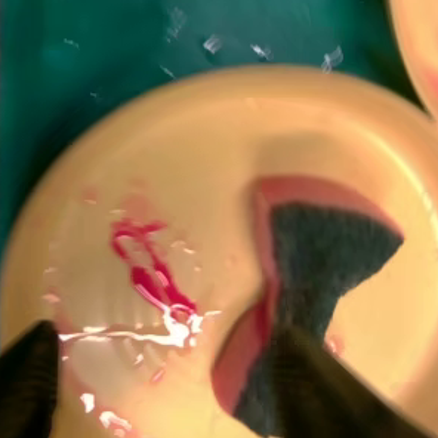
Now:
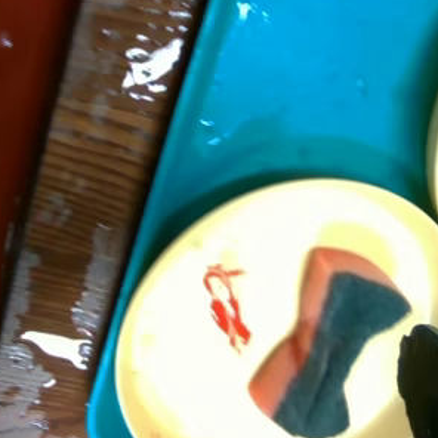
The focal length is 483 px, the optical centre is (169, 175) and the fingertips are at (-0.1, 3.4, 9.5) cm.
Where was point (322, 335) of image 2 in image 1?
[286, 293]
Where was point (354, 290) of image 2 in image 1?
[306, 227]
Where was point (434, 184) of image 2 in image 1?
[406, 57]
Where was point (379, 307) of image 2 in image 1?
[345, 244]
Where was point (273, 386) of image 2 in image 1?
[233, 373]
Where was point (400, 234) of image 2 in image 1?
[375, 141]
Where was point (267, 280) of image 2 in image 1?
[200, 230]
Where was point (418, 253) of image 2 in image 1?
[405, 163]
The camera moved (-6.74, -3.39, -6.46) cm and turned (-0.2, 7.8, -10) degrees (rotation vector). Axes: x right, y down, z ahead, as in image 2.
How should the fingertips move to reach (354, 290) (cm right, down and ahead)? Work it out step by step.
Same point in image 1: (306, 227)
Lens distortion: small
Corrected for the turn = (306, 227) rotated by (0.2, -7.8, 10) degrees = (227, 241)
Parallax in x = 227 − 354 = -127 px
Pixels from centre = 227 − 169 = 58 px
Depth = (focal length × move right − pixels from centre × move ahead) / parallax = (483 × (-6.74) − 58 × (-6.46)) / (-127) = (-3255.42 − (-374.68)) / (-127) = -2880.74 / (-127) = 22.7 cm
Right of the camera = (x − centre x) × depth / focal length = (354 − 169) × 22.7 / 483 = 8.7 cm
Down from the camera = (y − centre y) × depth / focal length = (290 − 175) × 22.7 / 483 = 5.4 cm
Offset = (right, down, depth) − fingertips = (8.7, 5.4, 22.7) − (-0.1, 3.4, 9.5) = (8.8, 2.0, 13.2) cm
Would the fingertips close on that exact spot? no
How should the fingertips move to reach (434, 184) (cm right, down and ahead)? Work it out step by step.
Same point in image 1: (406, 57)
Lens distortion: small
Corrected for the turn = (406, 57) rotated by (0.2, -7.8, 10) degrees = (345, 97)
Parallax in x = 345 − 434 = -89 px
Pixels from centre = 345 − 169 = 176 px
Depth = (focal length × move right − pixels from centre × move ahead) / parallax = (483 × (-6.74) − 176 × (-6.46)) / (-89) = (-3255.42 − (-1136.96)) / (-89) = -2118.46 / (-89) = 23.8 cm
Right of the camera = (x − centre x) × depth / focal length = (434 − 169) × 23.8 / 483 = 13.1 cm
Down from the camera = (y − centre y) × depth / focal length = (184 − 175) × 23.8 / 483 = 0.4 cm
Offset = (right, down, depth) − fingertips = (13.1, 0.4, 23.8) − (-0.1, 3.4, 9.5) = (13.2, -3.0, 14.3) cm
Would the fingertips close on that exact spot? no
